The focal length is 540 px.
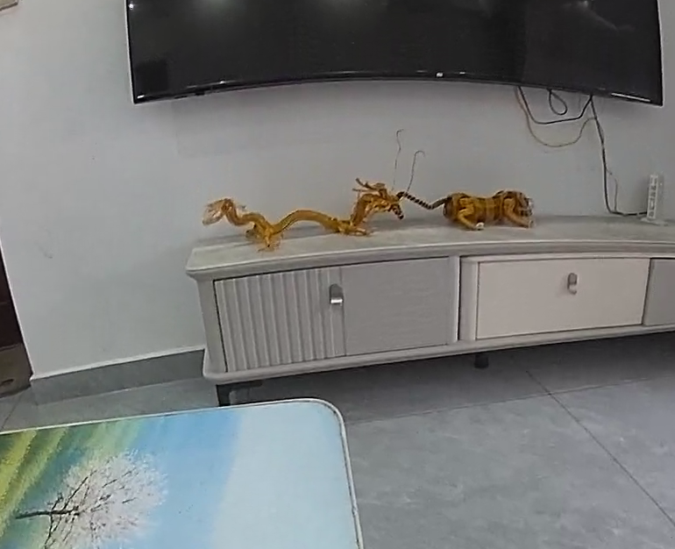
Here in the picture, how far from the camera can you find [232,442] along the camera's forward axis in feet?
1.316

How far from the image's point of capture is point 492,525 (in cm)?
88.2

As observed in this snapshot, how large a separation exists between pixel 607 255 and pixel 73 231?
4.814 feet

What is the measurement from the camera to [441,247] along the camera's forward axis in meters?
1.272

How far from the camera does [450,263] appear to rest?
1.288 metres

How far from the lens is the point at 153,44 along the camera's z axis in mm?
1232

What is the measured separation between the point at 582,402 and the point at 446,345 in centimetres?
40.1

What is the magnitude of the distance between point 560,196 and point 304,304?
2.981 feet

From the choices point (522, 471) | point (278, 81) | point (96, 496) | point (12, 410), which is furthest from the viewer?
point (12, 410)

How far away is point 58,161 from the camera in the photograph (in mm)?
1342

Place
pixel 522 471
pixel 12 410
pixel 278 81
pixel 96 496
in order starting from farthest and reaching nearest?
pixel 12 410 → pixel 278 81 → pixel 522 471 → pixel 96 496

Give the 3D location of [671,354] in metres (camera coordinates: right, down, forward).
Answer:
(1.119, 0.205, 1.553)

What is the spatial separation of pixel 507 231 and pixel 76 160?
3.834 feet

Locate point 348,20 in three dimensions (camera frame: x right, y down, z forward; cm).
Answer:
(2.4, -67.4, 130.5)

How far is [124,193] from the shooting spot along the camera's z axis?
139.5cm

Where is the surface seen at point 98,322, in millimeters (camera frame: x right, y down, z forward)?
(-700, 110, 1479)

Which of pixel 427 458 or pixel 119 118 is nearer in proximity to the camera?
pixel 427 458

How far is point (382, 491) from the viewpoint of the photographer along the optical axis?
3.287ft

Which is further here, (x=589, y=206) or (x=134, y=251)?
(x=589, y=206)

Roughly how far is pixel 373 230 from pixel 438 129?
36.9 centimetres

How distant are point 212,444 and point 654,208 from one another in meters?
1.734

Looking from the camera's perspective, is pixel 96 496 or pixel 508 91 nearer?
pixel 96 496

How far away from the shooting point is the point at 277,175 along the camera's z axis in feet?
4.755
